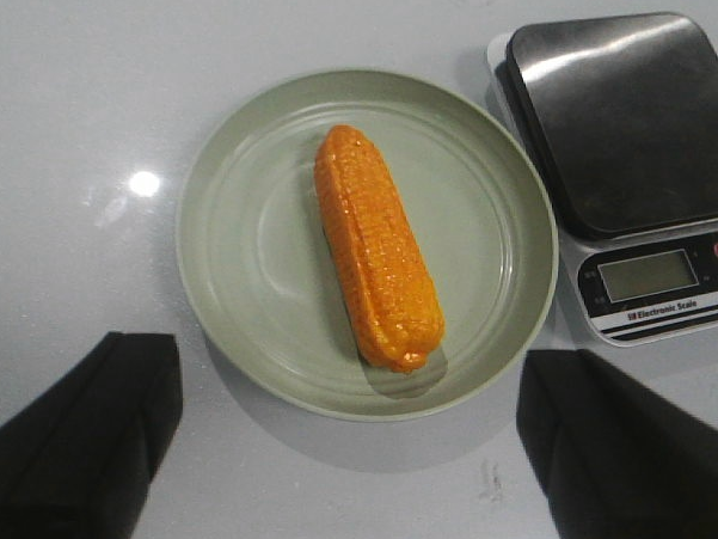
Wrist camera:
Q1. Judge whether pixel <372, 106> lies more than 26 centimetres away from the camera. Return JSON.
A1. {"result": true}

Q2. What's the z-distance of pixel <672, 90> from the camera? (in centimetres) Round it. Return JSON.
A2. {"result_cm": 35}

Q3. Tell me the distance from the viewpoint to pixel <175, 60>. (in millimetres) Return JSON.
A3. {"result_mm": 355}

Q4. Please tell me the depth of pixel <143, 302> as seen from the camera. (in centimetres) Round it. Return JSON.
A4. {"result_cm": 30}

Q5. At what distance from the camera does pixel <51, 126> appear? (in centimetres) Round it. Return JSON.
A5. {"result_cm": 33}

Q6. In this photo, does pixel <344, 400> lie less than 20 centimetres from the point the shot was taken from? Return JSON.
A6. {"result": false}

